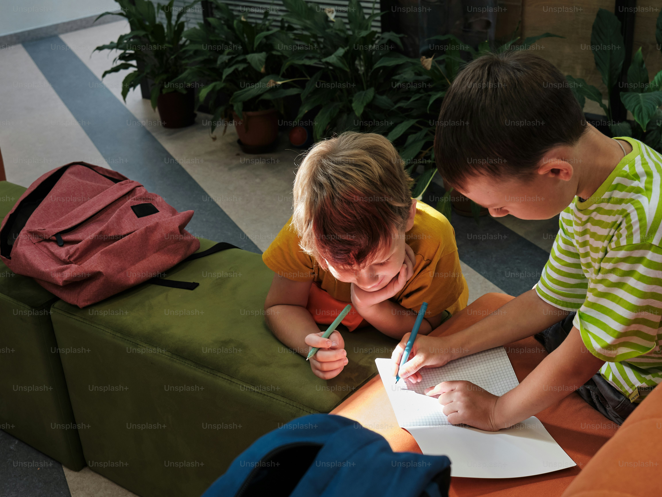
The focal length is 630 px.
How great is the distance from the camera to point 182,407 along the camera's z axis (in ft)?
4.50

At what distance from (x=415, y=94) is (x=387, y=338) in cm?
195

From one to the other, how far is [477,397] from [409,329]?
12.4 inches

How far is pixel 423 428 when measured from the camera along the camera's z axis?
1.07 metres

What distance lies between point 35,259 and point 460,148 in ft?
3.53

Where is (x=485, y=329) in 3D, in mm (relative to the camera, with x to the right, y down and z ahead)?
(310, 163, 1253)

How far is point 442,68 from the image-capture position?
3216 mm

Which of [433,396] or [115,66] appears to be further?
[115,66]

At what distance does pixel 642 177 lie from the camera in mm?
928

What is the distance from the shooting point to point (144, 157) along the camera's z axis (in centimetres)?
399

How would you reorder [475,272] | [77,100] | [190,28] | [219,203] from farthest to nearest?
[77,100] → [190,28] → [219,203] → [475,272]

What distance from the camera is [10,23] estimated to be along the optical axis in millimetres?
6863

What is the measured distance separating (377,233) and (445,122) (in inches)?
10.0

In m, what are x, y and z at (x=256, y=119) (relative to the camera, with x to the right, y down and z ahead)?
(-0.46, -0.79, 3.94)

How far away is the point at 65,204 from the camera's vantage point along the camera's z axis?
170 centimetres

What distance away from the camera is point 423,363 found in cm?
119

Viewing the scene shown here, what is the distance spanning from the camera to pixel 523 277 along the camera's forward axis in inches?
101

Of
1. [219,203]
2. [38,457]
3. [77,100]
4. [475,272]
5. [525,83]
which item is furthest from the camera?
[77,100]

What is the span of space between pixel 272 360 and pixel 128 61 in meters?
4.00

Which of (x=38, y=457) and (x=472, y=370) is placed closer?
(x=472, y=370)

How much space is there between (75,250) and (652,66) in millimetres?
2665

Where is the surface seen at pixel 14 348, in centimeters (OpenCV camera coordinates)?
(-81, 26, 167)

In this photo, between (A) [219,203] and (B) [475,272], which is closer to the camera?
(B) [475,272]
